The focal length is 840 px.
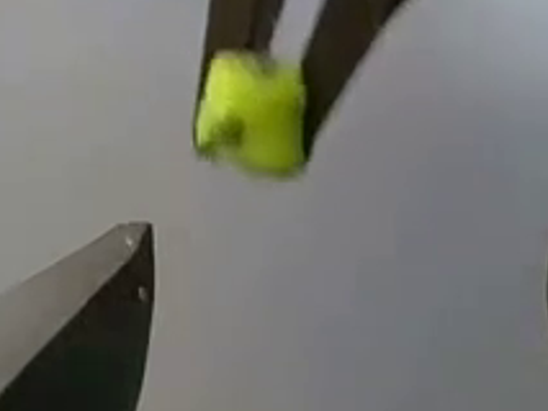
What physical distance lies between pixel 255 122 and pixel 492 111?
0.219 metres

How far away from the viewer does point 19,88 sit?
0.393 meters

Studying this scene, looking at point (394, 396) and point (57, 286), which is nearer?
point (57, 286)

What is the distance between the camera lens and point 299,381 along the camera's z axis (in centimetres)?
29.6

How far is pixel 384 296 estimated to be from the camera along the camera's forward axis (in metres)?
0.312

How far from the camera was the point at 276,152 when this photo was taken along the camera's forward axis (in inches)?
6.59

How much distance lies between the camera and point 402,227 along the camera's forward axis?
0.329 m

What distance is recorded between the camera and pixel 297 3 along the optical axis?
404mm

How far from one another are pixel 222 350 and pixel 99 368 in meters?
0.223

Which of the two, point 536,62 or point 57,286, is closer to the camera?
point 57,286

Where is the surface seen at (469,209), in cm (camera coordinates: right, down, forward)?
(7.7, 0.1, 33.1)

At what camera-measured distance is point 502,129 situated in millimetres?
353

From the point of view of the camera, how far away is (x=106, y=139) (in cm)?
36.8

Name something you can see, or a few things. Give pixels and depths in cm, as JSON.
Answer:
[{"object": "pepper", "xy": [253, 116], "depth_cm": 16.4}]

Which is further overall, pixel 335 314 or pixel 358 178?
pixel 358 178

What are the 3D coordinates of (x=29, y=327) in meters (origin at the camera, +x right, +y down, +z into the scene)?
(-0.022, 0.011, 0.075)

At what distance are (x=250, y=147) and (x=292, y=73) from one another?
0.056ft

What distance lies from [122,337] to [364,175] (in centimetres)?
26.0
